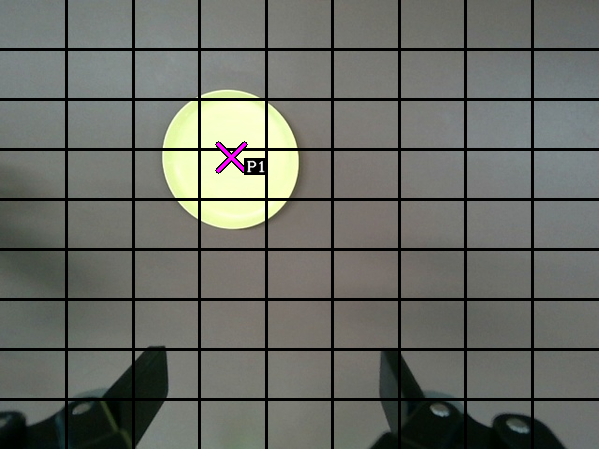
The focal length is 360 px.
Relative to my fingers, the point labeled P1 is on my left.
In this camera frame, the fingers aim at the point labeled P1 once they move up.
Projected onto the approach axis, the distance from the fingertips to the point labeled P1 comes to 35.3 cm.
